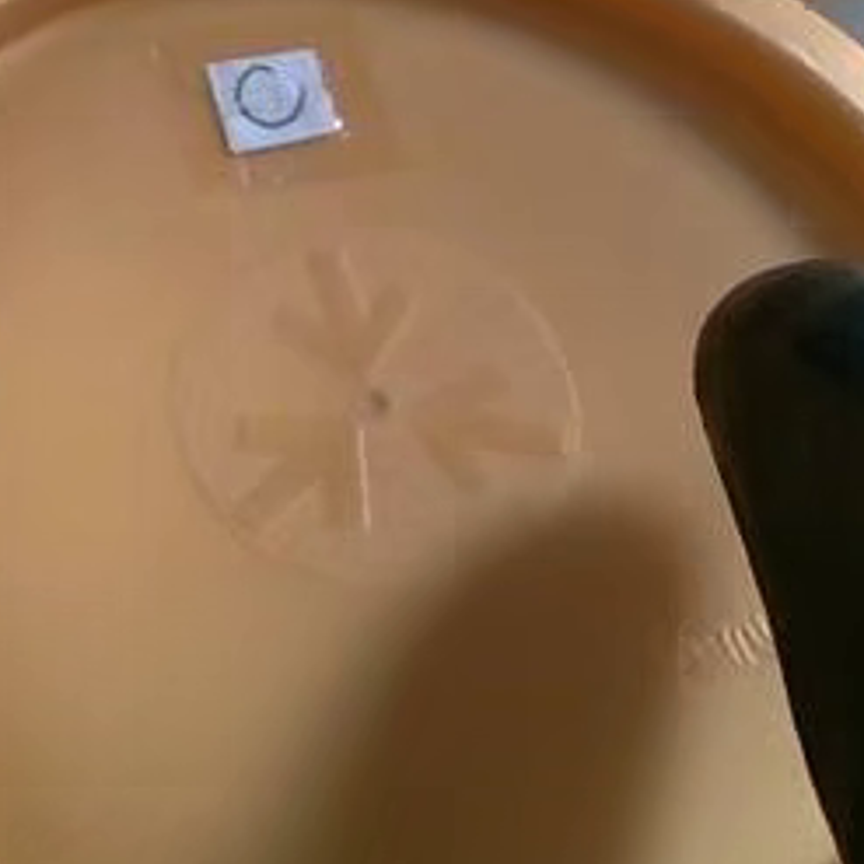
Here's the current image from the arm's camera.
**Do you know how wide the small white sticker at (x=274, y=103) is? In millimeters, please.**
Best guess: 12 millimeters.

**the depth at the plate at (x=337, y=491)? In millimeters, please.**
I'd say 119 millimeters.

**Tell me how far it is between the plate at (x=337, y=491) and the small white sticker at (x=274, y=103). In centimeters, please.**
Around 4.3 centimeters, point to point.

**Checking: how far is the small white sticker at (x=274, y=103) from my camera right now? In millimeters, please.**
That's 142 millimeters.

